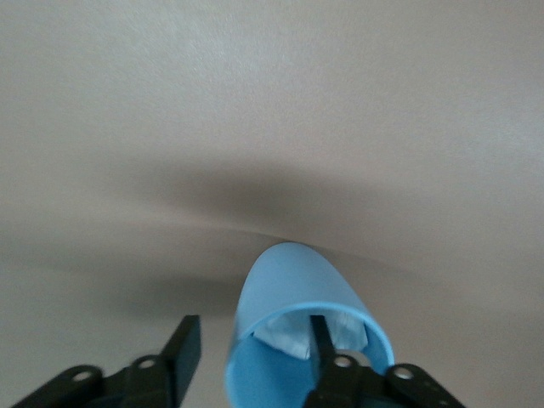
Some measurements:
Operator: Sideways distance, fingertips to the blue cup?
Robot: Right: 19 mm
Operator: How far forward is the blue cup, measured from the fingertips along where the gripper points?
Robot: 11 mm
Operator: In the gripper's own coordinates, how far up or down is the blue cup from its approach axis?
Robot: Up: 22 mm
